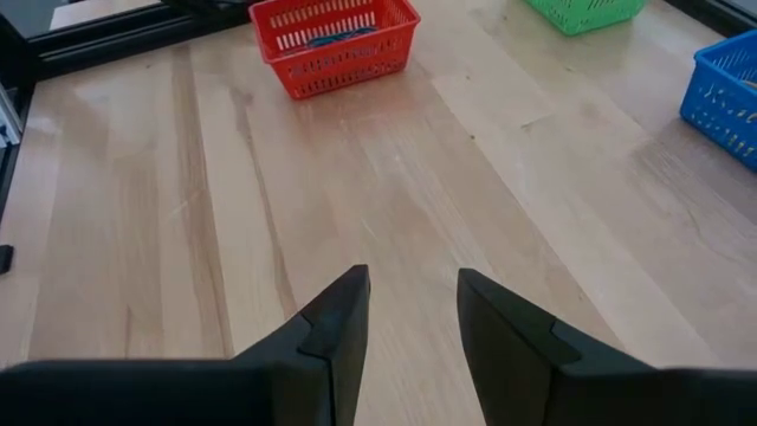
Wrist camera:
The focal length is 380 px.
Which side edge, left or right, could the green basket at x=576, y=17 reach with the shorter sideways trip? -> Right
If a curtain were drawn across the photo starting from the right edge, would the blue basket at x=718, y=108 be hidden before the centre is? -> Yes
